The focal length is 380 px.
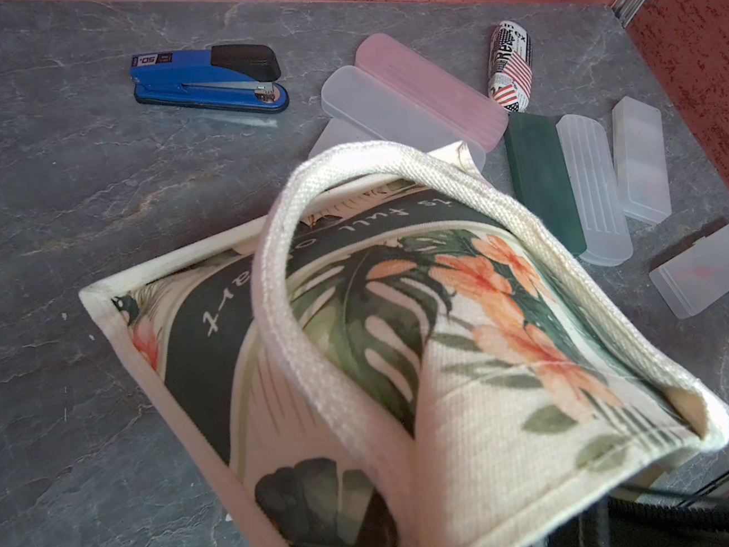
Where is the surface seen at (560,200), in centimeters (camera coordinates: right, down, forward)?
(24.8, -8.6, 44.5)

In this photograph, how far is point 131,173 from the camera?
0.416 metres

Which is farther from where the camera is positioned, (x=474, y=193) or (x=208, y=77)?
(x=208, y=77)

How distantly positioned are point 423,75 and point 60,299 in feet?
1.496

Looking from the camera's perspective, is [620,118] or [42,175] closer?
[42,175]

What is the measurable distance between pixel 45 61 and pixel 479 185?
50.8 centimetres

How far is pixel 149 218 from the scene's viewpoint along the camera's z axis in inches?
15.75

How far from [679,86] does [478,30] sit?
0.422 m

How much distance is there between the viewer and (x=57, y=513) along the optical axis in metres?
0.305

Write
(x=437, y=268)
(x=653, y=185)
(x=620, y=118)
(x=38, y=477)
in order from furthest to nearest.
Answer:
(x=620, y=118) → (x=653, y=185) → (x=38, y=477) → (x=437, y=268)

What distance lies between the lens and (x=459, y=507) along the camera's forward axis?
0.224 ft

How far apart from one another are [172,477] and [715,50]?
3.112 feet

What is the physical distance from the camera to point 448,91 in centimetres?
49.9

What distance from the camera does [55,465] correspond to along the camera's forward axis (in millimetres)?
316

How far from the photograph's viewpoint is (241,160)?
437mm

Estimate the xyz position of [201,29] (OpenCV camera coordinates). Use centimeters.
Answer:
(-19.7, -28.4, 50.1)

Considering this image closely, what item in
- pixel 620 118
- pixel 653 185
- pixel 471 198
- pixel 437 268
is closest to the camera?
pixel 437 268

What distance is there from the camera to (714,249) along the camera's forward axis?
451 mm

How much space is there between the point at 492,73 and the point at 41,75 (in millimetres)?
526

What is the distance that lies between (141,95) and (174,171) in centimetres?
9.2

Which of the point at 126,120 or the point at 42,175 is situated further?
the point at 126,120

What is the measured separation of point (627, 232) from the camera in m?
0.448

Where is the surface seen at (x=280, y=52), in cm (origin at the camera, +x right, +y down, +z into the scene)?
(-10.4, -26.6, 50.5)
